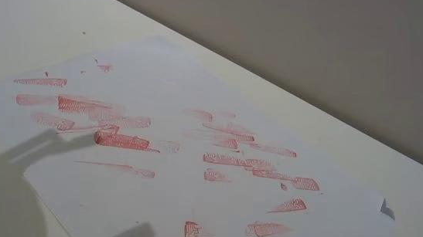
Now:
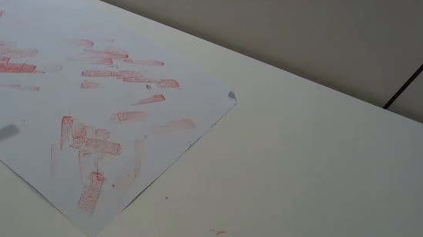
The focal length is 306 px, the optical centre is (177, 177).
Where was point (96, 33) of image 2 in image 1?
[214, 104]
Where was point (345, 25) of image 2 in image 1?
out of view
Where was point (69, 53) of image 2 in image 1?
[187, 128]
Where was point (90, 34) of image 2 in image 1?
[207, 104]
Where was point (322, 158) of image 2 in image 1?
out of view
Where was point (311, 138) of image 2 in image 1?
out of view
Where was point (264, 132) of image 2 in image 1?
out of view
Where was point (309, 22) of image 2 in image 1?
out of view
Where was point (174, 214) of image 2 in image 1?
out of view
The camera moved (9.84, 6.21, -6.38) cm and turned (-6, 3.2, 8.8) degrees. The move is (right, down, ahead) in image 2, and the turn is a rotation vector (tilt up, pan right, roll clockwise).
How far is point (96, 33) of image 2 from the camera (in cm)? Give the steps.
In image 1: (214, 104)
Lens distortion: small
Without the rotation = (214, 104) rotated by (6, -3.2, -8.8) degrees = (183, 66)
Parallax in x = 183 - 96 = 87 px
Pixels from centre = 183 - 177 = 6 px
Depth = (focal length * move right - pixels from centre * move ahead) / parallax = (306 * 9.84 - 6 * (-6.38)) / 87 = (3011.04 - (-38.28)) / 87 = 3049.32 / 87 = 35.0 cm
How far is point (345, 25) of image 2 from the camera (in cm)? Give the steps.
In image 1: out of view, so can't triangulate
Depth ~ 30.3 cm
